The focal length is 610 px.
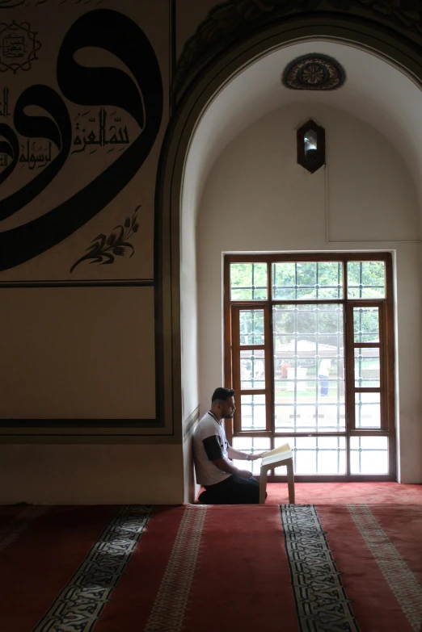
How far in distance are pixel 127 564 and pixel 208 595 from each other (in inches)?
22.5

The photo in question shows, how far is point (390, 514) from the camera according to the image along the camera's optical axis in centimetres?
391

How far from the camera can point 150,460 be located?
4.26 m

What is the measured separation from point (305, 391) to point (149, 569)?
9.93 feet

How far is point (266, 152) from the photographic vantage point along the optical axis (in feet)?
18.9

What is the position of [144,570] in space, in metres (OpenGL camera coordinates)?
(-0.34, -1.31, -3.10)

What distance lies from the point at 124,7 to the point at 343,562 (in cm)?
389

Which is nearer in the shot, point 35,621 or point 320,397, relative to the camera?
point 35,621

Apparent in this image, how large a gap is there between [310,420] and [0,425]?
2889 mm

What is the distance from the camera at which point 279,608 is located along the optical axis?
2.64m

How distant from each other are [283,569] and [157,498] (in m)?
1.40

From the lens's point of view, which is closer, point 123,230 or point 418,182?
point 123,230

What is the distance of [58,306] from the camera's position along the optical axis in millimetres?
4324

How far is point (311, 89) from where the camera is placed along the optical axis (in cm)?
536

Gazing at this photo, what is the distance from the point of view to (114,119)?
4320 millimetres

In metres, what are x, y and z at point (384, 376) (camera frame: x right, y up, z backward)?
(1.66, -0.58, -5.80)

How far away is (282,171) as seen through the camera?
573 centimetres

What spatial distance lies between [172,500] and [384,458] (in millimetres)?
2446

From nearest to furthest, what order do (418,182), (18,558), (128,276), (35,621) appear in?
(35,621), (18,558), (128,276), (418,182)

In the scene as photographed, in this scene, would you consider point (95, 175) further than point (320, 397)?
No

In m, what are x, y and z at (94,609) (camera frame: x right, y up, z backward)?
(-0.51, -1.30, -2.67)

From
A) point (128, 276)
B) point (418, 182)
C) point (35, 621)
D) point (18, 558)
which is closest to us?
point (35, 621)

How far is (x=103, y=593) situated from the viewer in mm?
2824
